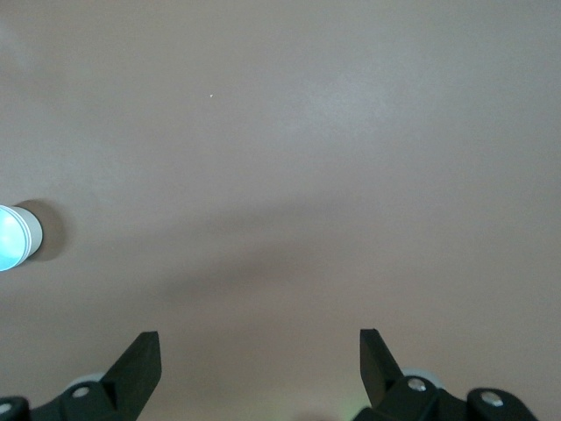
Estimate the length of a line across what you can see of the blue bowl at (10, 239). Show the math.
Real size ≈ 10.2 cm
Edges: (21, 208), (21, 263)
Size in pixels = 263 - 208 = 55 px
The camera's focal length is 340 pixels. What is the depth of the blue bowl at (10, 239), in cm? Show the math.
Depth = focal length * real size / size in pixels = 340 * 10.2 / 55 = 63.1 cm
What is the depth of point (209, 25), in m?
0.577
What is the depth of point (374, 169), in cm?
60.0
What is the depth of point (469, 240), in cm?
61.1
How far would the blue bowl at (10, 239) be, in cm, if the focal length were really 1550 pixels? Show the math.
Depth = focal length * real size / size in pixels = 1550 * 10.2 / 55 = 287.5 cm
